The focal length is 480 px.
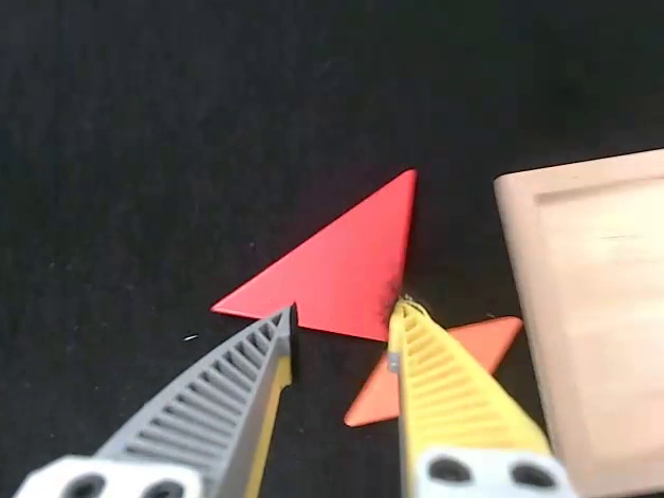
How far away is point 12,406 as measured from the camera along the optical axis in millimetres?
182

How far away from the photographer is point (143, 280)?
7.44 inches

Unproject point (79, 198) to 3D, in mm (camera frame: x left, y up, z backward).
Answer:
(103, 21, -195)

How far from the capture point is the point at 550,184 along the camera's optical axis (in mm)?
198

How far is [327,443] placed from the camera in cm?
18.2

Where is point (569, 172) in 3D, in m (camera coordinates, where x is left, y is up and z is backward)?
(-0.098, 0.031, -0.199)

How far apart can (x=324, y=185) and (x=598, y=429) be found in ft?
0.464

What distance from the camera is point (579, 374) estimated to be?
18.8 centimetres

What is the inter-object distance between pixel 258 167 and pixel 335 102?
0.043m

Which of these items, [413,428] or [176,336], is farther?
[176,336]

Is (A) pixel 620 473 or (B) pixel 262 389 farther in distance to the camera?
(A) pixel 620 473

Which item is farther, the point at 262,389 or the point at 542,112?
the point at 542,112

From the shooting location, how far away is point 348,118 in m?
0.200

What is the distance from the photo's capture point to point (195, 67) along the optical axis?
0.203 meters

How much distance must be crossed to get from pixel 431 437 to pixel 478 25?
184mm

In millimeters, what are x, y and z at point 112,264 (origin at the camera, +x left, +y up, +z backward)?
(87, -6, -190)

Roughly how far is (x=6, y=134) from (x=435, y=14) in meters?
0.189

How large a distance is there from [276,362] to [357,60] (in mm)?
142

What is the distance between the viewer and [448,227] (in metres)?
0.193

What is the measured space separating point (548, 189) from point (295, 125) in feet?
0.354

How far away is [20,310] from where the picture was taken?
0.188 metres
